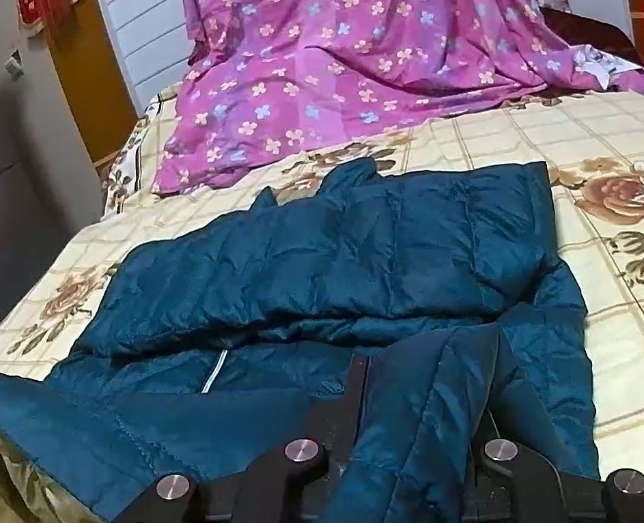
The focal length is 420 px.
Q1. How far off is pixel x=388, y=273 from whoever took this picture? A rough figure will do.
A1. 31cm.

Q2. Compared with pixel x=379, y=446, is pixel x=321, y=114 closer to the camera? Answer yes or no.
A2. No.

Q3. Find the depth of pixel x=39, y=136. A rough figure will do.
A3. 159cm.

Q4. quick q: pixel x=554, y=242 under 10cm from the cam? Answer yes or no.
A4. No.

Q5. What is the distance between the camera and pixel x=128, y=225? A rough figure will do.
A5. 95cm.

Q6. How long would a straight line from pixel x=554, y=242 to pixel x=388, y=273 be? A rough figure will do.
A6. 14cm.

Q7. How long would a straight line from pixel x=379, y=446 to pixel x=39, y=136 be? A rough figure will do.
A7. 212cm.

